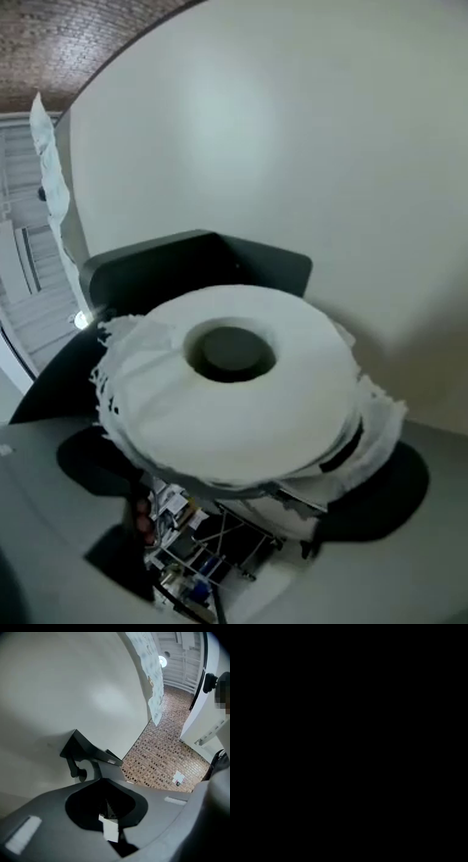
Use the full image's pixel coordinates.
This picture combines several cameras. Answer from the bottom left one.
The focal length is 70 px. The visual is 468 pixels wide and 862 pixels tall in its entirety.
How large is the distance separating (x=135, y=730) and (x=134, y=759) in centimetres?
194.6

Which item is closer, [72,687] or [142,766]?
[72,687]

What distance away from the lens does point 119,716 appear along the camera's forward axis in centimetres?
25.7

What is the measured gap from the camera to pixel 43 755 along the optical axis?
0.117 metres

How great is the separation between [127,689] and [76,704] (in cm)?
20.8

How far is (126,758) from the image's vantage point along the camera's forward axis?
233.9 centimetres

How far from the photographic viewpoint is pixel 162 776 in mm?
1647

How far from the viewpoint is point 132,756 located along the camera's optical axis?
229.9cm

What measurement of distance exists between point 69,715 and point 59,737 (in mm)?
60

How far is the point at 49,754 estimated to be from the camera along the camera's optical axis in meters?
0.129

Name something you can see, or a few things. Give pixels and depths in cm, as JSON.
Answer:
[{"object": "holder", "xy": [88, 751], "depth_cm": 12.8}]

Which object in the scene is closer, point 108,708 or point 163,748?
point 108,708

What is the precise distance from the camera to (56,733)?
0.126m

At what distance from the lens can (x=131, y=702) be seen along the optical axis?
268mm

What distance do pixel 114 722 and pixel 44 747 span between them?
0.238m

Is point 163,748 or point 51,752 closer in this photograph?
point 51,752

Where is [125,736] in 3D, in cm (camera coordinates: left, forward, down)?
(-5.4, 36.2, -5.6)

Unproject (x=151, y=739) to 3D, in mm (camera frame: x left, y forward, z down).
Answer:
(-1301, 2301, -273)
